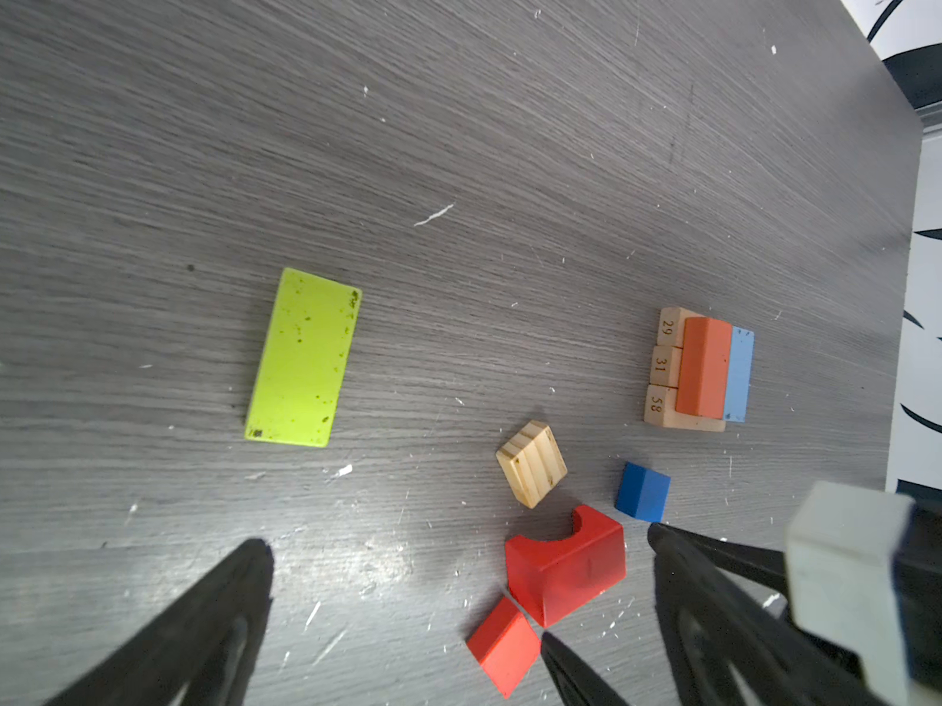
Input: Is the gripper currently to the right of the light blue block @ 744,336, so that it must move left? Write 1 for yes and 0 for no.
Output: 0
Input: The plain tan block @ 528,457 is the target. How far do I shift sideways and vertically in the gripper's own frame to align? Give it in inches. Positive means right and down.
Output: 1.5, 2.2
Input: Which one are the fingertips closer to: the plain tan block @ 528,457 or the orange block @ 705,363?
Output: plain tan block
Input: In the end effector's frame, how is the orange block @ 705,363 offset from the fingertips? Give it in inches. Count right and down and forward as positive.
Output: 6.2, 1.5, 6.0
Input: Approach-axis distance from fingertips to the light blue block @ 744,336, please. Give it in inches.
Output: 7.1
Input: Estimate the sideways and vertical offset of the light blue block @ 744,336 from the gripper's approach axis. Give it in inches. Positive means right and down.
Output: 7.9, 1.4
